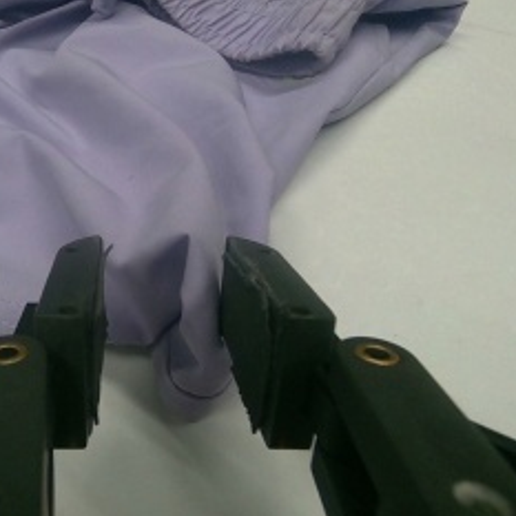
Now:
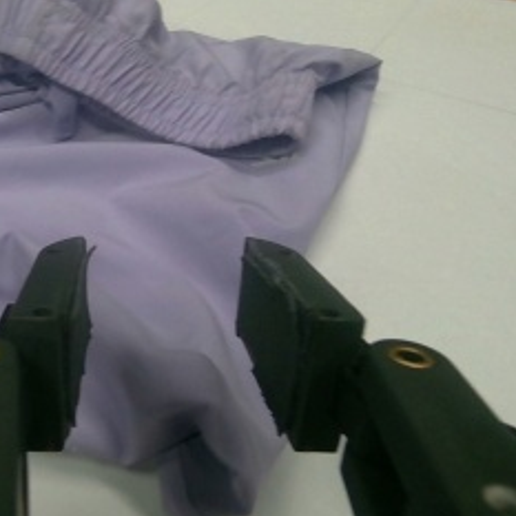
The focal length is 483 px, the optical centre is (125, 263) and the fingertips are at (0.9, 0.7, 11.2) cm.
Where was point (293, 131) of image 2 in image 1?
[317, 48]
